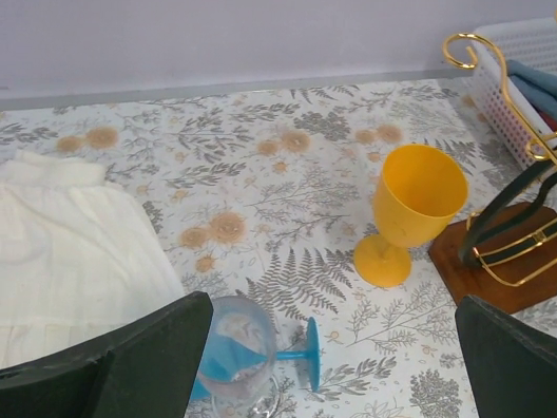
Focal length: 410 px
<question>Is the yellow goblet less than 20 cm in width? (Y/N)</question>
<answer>Y</answer>
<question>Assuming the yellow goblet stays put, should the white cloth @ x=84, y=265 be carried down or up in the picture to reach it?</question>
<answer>up</answer>
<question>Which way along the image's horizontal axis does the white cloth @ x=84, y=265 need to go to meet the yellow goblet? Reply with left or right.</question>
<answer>right</answer>
